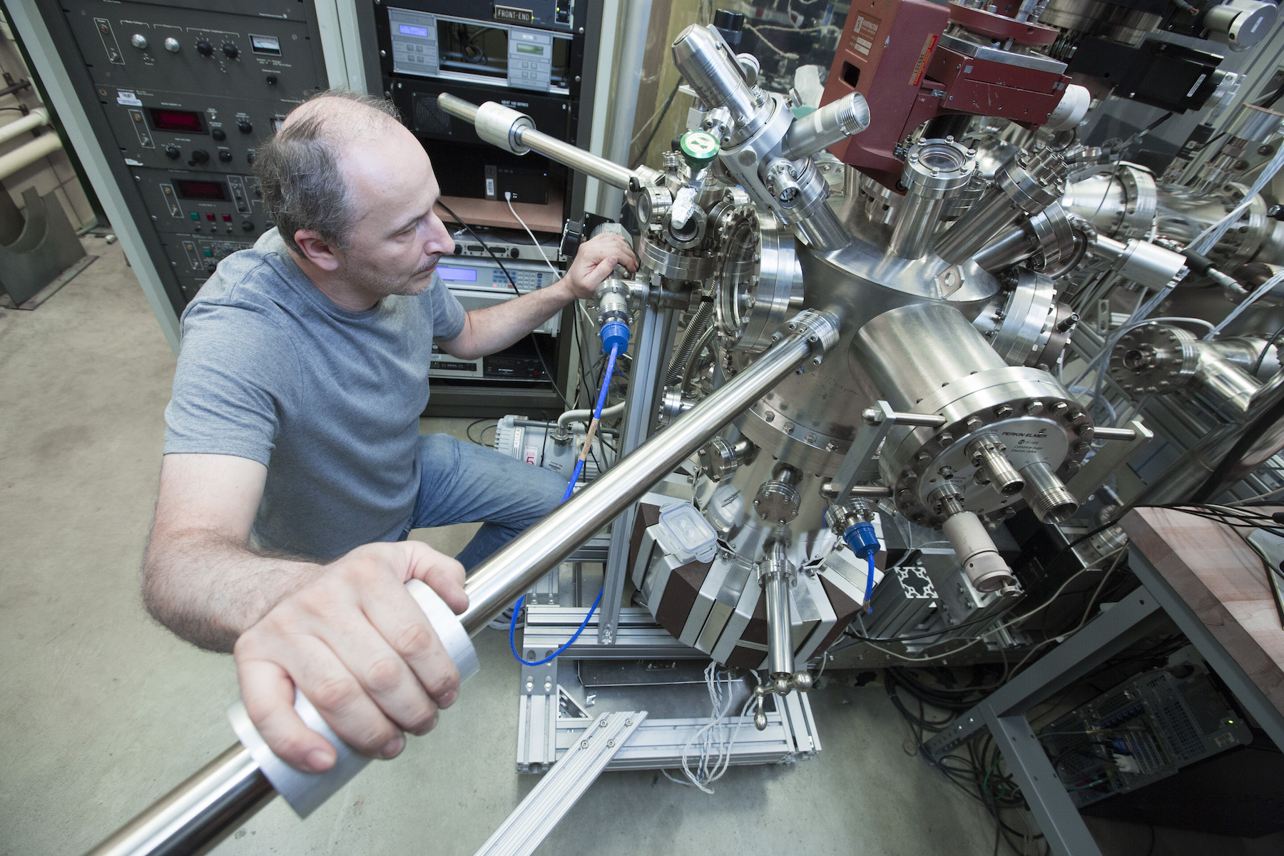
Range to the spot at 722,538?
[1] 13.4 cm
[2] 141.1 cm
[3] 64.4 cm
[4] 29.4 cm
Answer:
2
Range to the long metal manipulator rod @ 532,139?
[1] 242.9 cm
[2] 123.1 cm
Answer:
2
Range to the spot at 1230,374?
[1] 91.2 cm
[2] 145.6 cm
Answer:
2
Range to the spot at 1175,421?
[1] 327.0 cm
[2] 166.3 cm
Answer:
2
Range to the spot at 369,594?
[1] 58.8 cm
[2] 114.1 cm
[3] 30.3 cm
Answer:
1
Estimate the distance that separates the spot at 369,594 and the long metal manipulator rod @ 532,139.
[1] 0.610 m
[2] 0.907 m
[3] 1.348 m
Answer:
2
